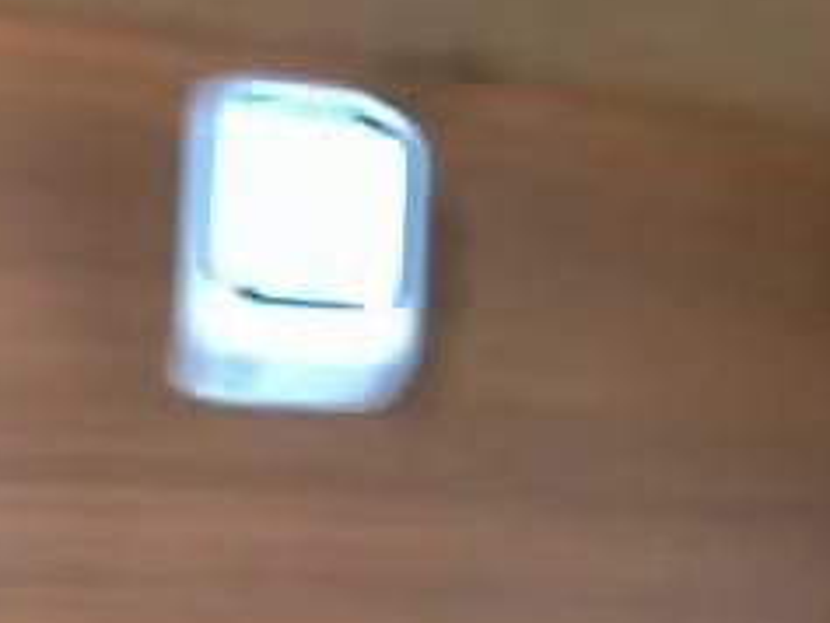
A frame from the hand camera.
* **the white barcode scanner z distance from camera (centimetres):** 46.6
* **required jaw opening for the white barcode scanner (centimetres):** 10.7
